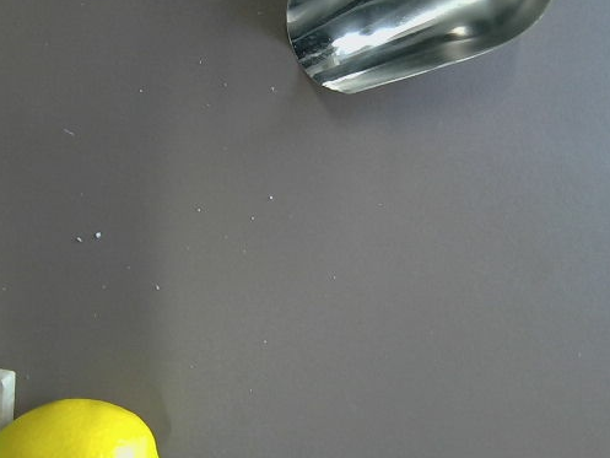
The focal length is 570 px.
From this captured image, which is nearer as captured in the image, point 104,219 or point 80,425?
point 80,425

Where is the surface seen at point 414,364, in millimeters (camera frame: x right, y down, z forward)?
(68, 84, 360)

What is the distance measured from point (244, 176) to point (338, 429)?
0.169m

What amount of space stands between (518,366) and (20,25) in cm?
36.2

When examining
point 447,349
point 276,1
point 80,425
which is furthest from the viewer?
point 447,349

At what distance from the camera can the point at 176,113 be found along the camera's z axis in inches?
12.82

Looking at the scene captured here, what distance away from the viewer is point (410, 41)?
0.314 meters

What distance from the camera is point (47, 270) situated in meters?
0.329

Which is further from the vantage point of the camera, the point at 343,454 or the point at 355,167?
the point at 343,454

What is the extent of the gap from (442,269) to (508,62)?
0.431 ft

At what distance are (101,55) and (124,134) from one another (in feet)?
0.151

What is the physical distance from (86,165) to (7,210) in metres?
0.052

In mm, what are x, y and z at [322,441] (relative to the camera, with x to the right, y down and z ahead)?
(11, 133, 361)

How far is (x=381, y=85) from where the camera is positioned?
335mm

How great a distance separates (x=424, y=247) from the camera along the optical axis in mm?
351

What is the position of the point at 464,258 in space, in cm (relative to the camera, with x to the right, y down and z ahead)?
(9.9, 1.8, 35.5)

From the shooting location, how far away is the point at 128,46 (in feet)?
1.043

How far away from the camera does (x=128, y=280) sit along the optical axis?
335mm

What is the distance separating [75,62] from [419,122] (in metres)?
0.203

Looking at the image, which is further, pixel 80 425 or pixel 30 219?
pixel 30 219

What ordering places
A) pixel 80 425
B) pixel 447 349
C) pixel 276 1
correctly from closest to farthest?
1. pixel 80 425
2. pixel 276 1
3. pixel 447 349

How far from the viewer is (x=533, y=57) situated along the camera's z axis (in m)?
0.343

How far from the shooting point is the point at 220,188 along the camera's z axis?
334 mm
